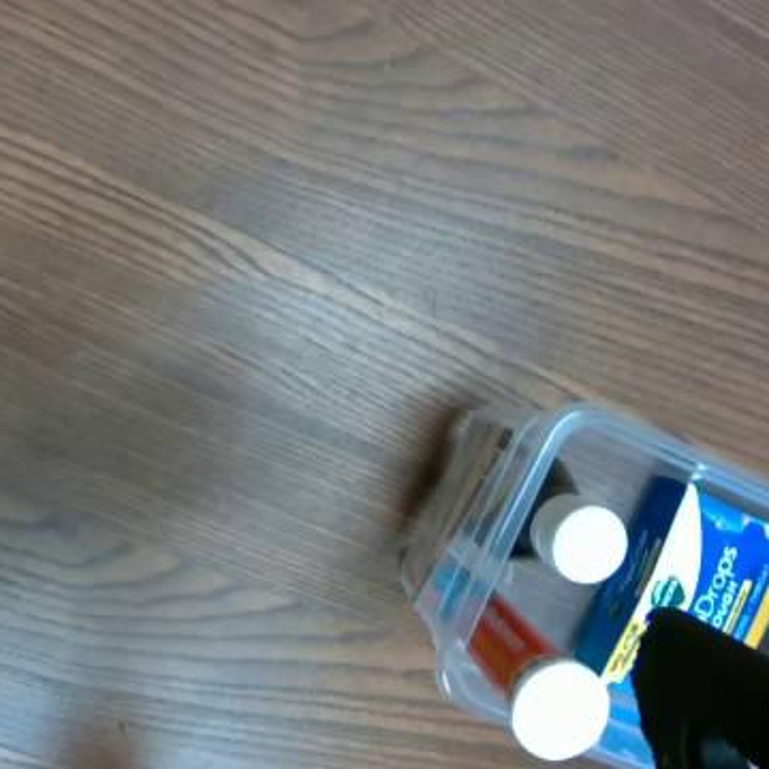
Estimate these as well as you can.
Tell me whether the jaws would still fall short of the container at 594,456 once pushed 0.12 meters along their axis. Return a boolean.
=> true
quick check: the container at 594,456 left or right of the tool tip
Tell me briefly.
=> That's right.
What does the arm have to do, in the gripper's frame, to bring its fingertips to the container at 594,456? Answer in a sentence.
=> It's 0.159 meters right, 0.127 meters down and 0.252 meters forward in the gripper's frame.
